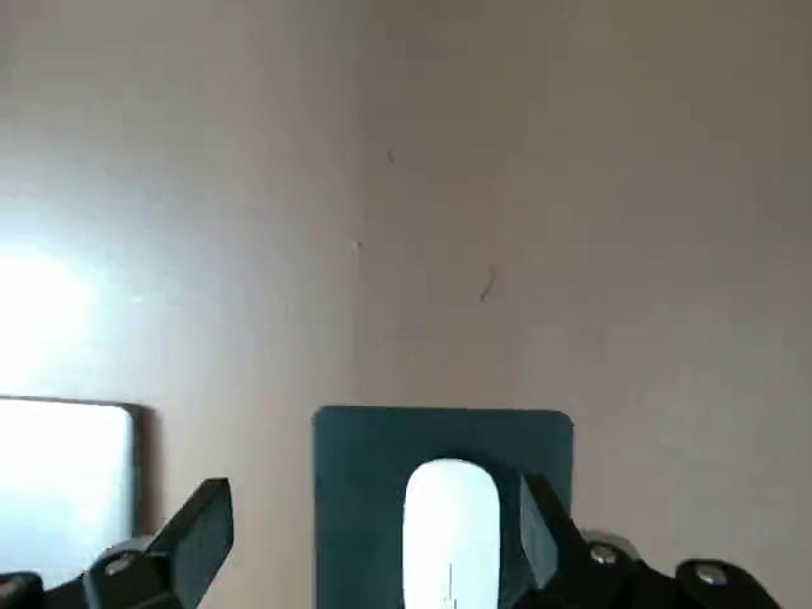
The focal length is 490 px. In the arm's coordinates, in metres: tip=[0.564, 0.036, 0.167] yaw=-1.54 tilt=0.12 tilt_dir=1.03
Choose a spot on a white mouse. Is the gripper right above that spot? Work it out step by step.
White mouse: at (452, 495)
Going straight down, the gripper lands at: (420, 378)
Gap right in the image ≈ 0.021 m
Gap up in the image ≈ -0.062 m
Image right, in the arm's axes = (cos(yaw), sin(yaw)) = (cos(-1.54), sin(-1.54)) = (0.031, -1.000)
Image up, in the arm's axes = (-sin(yaw), cos(yaw)) = (1.000, 0.031)
Move = gap right × image right + gap up × image up = 0.021 × (0.031, -1.000) + (-0.062) × (1.000, 0.031) = (-0.061, -0.023) m
New position = tip + move = (0.564, 0.036) + (-0.061, -0.023) = (0.503, 0.013) m
Distance to move = √((-0.061)² + (-0.023)²) = 0.065 m
Lined up (within 0.02 m)? 0.065 ≥ 0.02, so no
